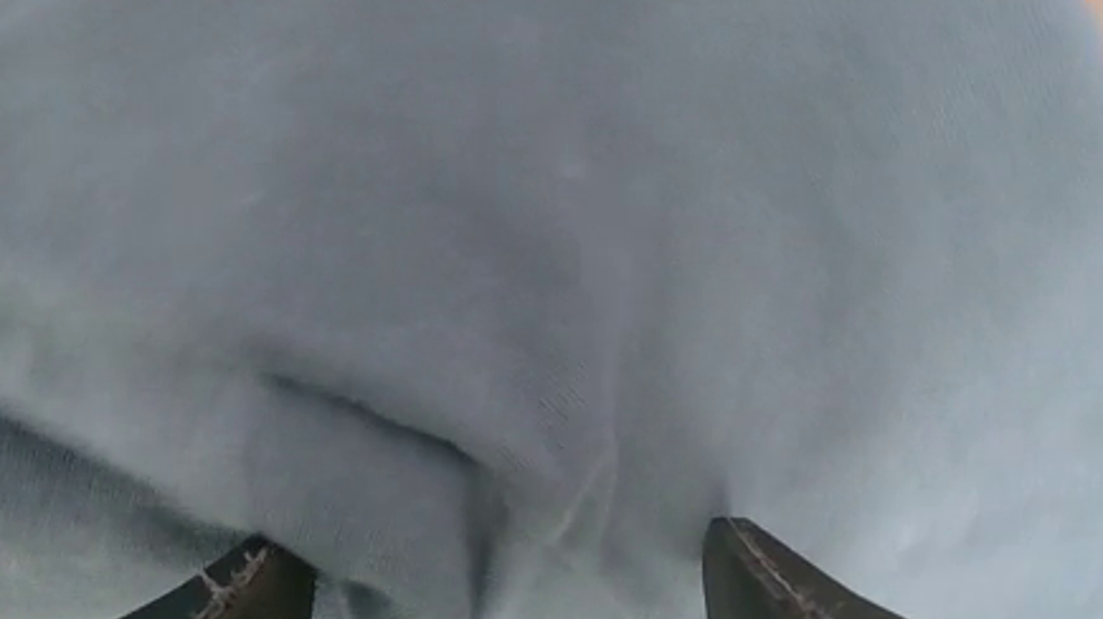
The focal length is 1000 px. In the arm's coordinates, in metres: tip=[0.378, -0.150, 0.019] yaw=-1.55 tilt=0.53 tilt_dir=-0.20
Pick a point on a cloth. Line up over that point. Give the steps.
Cloth: pixel (462, 199)
Going straight down, the gripper lands at: (517, 535)
Gap right in the image ~ -0.007 m
Gap up in the image ~ 0.050 m
Image right, in the arm's axes = (cos(yaw), sin(yaw)) = (cos(-1.55), sin(-1.55)) = (0.021, -1.000)
Image up, in the arm's axes = (-sin(yaw), cos(yaw)) = (1.000, 0.021)
Move = gap right * image right + gap up * image up = -0.007 * (0.021, -1.000) + 0.050 * (1.000, 0.021) = (0.050, 0.008) m
Target = tip + move = (0.378, -0.150) + (0.050, 0.008) = (0.428, -0.142) m
Length of the move = sqrt(0.050**2 + 0.008**2) = 0.051 m
Lined up before the move (within 0.02 m)? 0.051 >= 0.02, so no
